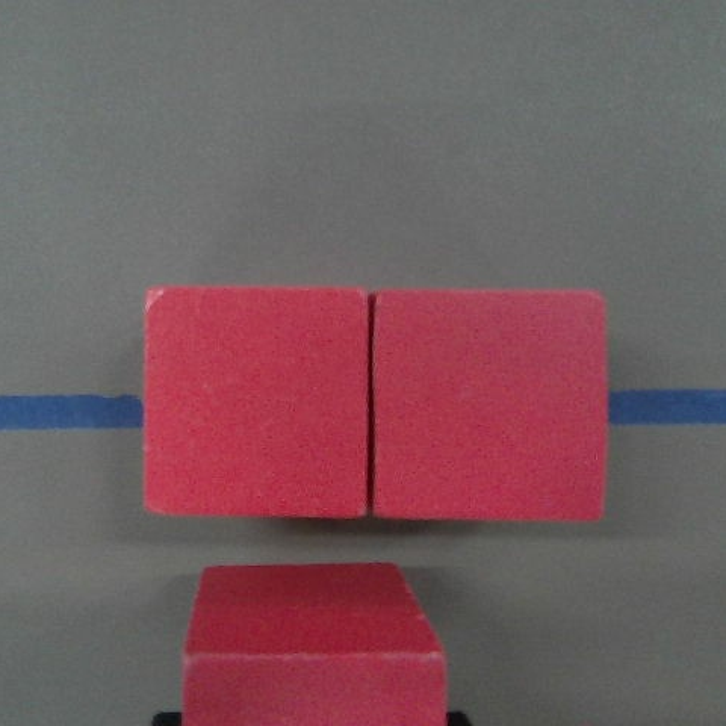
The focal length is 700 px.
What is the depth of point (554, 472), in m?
0.154
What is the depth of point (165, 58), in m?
0.202
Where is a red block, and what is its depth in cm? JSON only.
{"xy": [292, 643], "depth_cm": 13.9}
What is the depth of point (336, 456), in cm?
15.5
